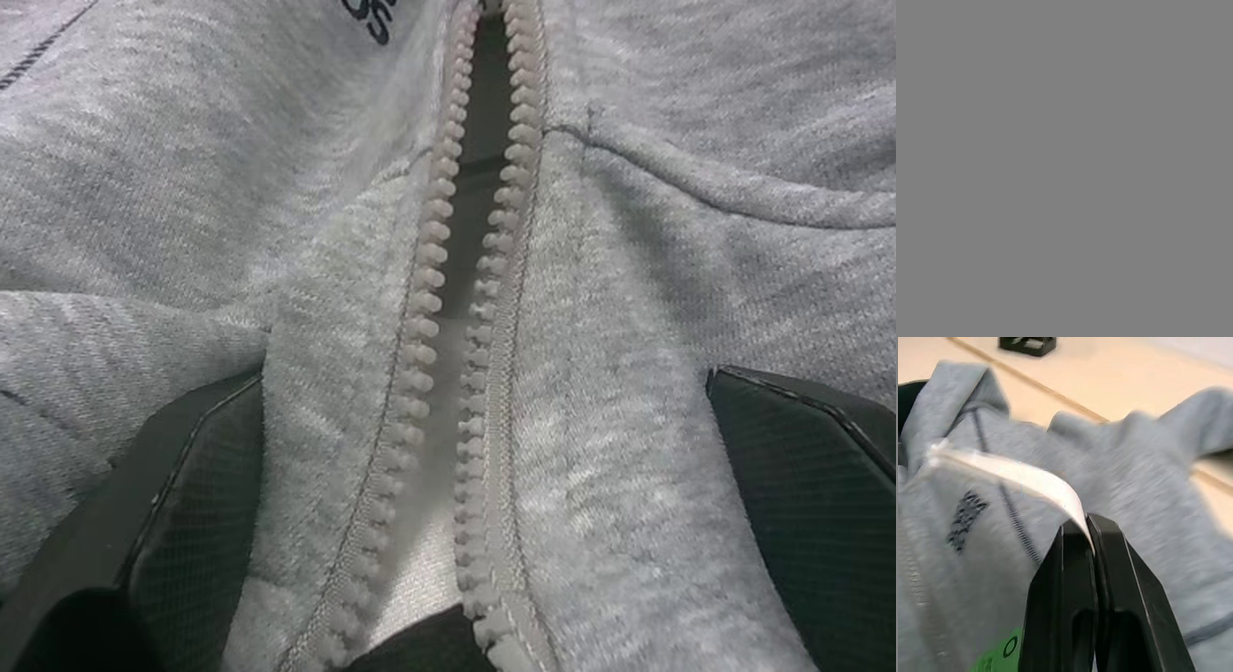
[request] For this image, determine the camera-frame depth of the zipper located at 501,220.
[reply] Close to 3.6 inches.
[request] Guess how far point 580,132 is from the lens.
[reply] Its depth is about 3.9 inches.
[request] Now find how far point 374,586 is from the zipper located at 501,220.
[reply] Around 2.1 inches, point to point.
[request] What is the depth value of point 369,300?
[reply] Approximately 3.5 inches.
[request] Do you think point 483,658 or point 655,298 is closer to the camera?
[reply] Point 483,658, I think.
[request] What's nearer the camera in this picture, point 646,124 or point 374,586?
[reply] It's point 374,586.
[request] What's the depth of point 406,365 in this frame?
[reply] Looks like 3.3 inches.
